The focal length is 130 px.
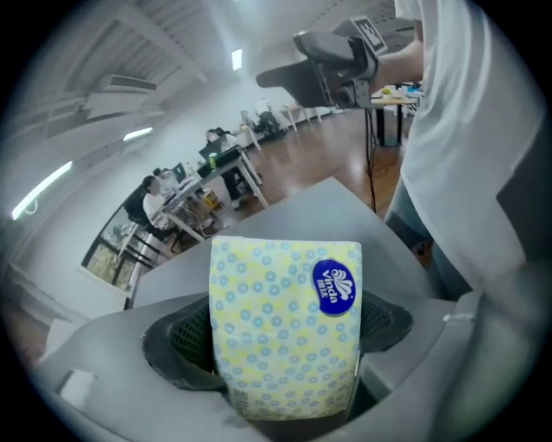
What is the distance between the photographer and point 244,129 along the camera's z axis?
310.0 centimetres

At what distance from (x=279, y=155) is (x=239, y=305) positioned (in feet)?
9.951

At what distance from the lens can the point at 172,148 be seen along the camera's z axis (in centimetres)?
318.4

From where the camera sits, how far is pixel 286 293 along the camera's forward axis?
0.069 meters

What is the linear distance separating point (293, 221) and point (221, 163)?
3.742ft

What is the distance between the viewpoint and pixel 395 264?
203 mm

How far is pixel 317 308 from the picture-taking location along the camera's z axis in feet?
0.217

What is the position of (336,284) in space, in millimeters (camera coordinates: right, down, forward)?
(36, 39, 70)

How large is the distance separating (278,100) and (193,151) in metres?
3.016

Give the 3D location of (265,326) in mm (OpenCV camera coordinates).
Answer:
(-6, 61, 63)

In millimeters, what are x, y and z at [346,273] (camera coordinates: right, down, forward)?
(44, 33, 73)

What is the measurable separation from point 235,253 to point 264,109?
4.430 m

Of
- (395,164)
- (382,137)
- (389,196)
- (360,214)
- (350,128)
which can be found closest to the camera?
(360,214)

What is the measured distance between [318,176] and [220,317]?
6.154ft

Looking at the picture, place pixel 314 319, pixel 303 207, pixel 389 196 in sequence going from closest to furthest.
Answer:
pixel 314 319
pixel 303 207
pixel 389 196

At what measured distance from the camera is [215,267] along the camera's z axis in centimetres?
7.6

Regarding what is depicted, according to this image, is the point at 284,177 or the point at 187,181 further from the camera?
the point at 284,177

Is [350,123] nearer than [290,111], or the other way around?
[350,123]

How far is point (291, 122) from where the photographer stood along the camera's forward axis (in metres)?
3.515

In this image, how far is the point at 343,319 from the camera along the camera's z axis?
64 millimetres

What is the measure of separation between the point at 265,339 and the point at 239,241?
62mm

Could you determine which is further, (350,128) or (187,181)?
(350,128)

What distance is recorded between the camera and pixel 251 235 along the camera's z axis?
16.82 inches
